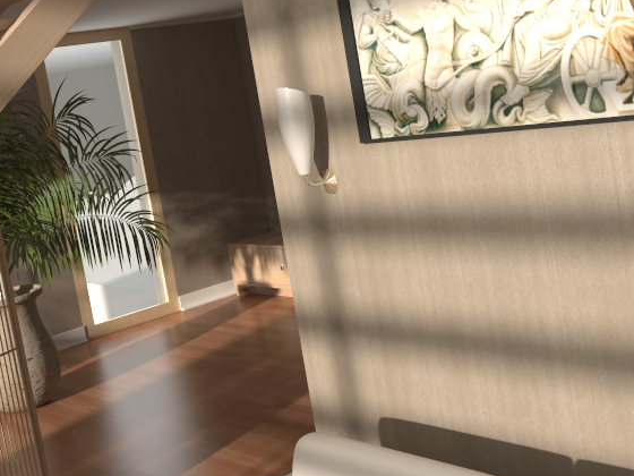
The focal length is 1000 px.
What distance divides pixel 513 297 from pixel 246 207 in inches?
249

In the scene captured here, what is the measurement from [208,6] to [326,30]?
15.5 ft

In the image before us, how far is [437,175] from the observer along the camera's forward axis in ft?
9.19

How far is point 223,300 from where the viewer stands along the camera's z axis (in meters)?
8.58

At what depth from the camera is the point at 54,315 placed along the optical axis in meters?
7.75

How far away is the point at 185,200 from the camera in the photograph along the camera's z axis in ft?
27.9

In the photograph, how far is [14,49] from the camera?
278 centimetres

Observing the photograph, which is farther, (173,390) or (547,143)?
(173,390)

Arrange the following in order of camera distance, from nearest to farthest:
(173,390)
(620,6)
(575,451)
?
1. (620,6)
2. (575,451)
3. (173,390)

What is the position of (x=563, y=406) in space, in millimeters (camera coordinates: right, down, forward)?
(638, 435, 2656)

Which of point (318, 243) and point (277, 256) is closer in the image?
point (318, 243)

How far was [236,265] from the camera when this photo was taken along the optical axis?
28.2ft

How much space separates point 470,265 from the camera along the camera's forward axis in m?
2.79

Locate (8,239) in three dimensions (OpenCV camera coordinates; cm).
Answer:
(-187, 1, 606)

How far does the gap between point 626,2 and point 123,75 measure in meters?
6.35

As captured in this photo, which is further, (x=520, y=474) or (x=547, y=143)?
(x=520, y=474)

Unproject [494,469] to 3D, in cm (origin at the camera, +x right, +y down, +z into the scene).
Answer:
(50, 65, 290)

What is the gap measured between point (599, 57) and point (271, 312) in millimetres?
5718

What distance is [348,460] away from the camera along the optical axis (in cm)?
269

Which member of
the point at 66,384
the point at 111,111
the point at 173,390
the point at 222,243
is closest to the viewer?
the point at 173,390

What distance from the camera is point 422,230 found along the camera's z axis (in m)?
2.89

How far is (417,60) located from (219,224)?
6.10 metres

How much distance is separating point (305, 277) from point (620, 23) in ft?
4.78
